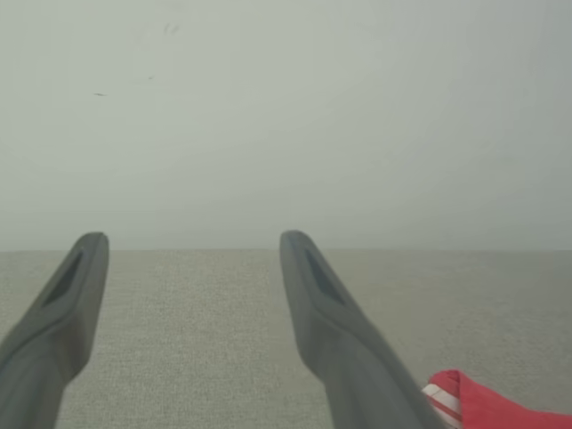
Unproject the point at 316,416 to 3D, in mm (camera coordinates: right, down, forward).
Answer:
(19, 131, 290)

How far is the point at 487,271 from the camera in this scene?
521 mm

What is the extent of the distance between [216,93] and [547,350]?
1.590 feet

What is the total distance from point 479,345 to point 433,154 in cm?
41.9

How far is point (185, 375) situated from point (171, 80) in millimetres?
438

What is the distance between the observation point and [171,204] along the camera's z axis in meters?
0.674

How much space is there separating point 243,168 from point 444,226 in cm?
36.4

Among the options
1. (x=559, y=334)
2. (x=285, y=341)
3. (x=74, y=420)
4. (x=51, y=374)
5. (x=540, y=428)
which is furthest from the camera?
(x=559, y=334)

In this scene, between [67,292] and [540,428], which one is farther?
[540,428]

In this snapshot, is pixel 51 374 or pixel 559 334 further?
pixel 559 334

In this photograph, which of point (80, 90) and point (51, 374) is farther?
point (80, 90)

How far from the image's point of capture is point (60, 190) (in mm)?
633

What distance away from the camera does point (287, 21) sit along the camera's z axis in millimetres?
611

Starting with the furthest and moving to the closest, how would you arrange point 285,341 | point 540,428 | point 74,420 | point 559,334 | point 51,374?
1. point 559,334
2. point 285,341
3. point 540,428
4. point 74,420
5. point 51,374

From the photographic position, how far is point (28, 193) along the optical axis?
24.64 inches

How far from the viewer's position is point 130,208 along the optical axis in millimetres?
664

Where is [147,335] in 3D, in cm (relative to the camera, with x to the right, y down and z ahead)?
(-11.2, 9.9, 34.2)

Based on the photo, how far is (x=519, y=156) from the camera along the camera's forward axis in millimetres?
774

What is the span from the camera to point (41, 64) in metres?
0.561

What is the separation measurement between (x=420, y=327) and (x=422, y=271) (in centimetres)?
11.9

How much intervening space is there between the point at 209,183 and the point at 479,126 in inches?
16.93

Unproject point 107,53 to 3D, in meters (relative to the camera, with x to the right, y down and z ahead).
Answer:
(-0.247, -0.225, 0.574)

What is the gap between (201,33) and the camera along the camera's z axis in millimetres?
591
